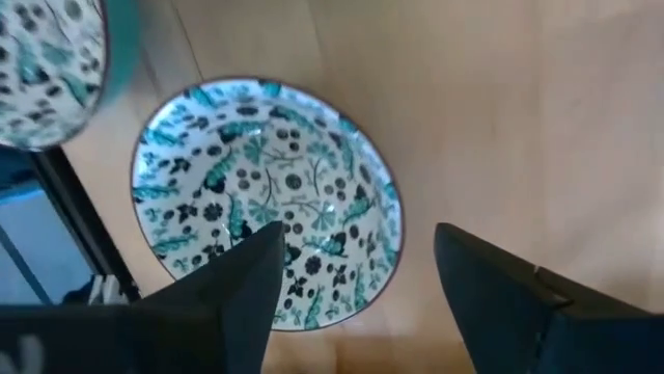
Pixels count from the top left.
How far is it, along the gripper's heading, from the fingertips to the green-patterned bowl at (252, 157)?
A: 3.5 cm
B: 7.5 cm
B: 7.5 cm

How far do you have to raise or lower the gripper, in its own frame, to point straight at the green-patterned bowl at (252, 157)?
0.7 cm up

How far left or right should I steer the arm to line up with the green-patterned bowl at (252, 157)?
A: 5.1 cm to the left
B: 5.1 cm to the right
A: 5.1 cm to the left

